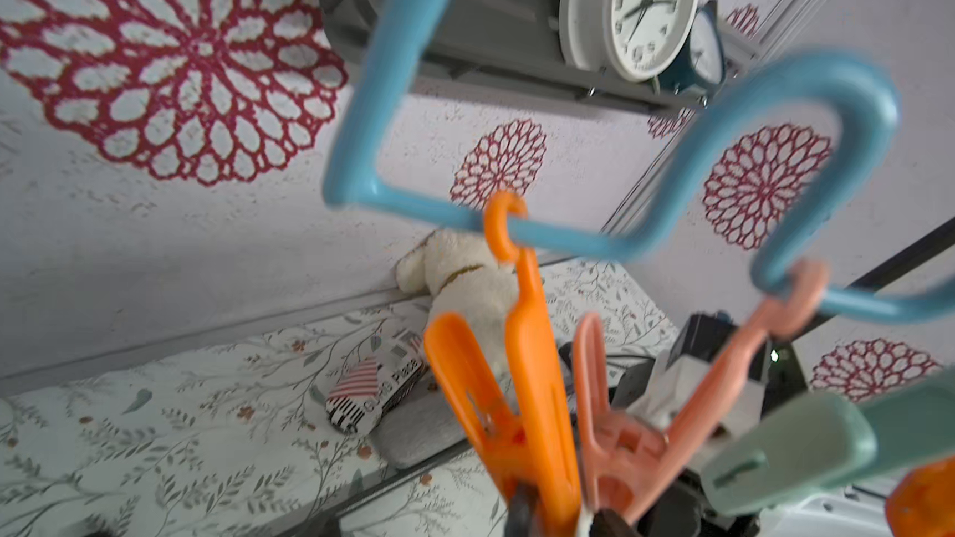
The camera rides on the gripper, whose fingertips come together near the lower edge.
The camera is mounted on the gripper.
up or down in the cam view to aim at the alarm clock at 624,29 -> Up.
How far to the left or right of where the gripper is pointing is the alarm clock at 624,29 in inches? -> Right by 5 inches.
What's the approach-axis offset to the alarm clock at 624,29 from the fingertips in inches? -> 13 inches.
